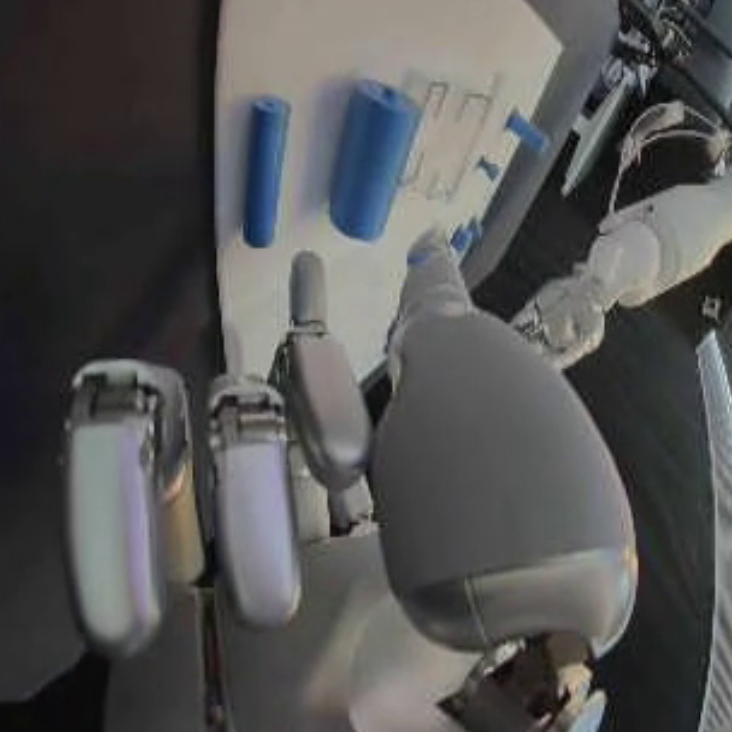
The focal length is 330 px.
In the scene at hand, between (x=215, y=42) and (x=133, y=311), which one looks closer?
(x=215, y=42)

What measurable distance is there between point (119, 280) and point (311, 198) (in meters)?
0.096

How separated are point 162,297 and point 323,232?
3.62 inches

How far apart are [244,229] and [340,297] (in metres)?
0.116

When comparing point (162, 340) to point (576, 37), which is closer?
point (162, 340)

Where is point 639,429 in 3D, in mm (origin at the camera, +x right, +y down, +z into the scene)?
(1374, 280, 1284)

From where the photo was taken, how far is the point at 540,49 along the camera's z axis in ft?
0.745

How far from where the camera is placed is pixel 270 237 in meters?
0.127

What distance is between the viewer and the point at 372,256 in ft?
0.771

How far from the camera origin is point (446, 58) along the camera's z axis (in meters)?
0.156

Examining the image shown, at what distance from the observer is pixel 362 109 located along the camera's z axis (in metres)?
0.120

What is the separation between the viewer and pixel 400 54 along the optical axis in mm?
133

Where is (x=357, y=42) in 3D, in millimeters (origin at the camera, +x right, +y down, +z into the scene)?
(-5, -112, 113)

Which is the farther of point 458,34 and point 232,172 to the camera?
point 458,34

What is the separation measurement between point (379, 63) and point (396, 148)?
0.133 ft

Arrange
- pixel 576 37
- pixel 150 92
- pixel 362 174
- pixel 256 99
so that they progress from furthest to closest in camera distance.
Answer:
pixel 576 37
pixel 362 174
pixel 256 99
pixel 150 92

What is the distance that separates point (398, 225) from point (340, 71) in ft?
0.417

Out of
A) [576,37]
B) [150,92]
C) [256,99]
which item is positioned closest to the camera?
[150,92]

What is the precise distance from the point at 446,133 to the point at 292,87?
11.2 centimetres

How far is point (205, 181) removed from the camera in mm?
111

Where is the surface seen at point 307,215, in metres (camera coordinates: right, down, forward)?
(-0.031, -0.062, 0.160)

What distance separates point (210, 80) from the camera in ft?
0.285

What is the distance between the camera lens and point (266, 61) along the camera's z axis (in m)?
0.093
